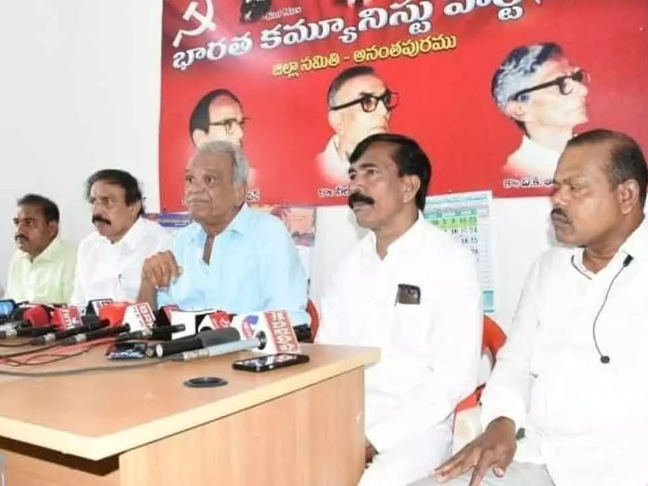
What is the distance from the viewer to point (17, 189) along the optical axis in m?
4.34

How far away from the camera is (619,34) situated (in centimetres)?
245

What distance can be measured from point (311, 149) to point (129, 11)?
1398 millimetres

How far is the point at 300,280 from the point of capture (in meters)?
2.55

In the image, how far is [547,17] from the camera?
2.58 m

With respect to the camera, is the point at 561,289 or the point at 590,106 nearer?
the point at 561,289

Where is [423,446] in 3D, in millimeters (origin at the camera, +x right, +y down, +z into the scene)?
(269, 550, 1914)

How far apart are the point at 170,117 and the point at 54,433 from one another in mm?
2687

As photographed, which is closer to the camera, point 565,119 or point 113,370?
point 113,370

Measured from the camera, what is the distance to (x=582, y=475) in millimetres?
1707

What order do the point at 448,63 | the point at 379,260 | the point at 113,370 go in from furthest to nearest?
the point at 448,63
the point at 379,260
the point at 113,370

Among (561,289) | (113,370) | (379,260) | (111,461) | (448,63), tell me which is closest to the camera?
(111,461)

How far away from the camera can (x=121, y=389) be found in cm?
137

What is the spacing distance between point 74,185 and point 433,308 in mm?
2722

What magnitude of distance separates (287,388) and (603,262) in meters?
0.95

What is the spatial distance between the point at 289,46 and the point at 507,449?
211 cm

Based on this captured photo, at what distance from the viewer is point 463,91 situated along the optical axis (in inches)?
109

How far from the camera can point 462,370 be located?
6.63ft

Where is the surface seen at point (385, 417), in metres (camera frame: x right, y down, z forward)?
(0.18, 0.50, 2.02)

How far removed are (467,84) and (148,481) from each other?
6.65 feet

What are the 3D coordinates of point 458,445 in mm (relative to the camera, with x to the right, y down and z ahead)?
(366, 551, 1922)

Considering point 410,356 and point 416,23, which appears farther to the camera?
point 416,23

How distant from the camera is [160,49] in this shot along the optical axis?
3.64 m
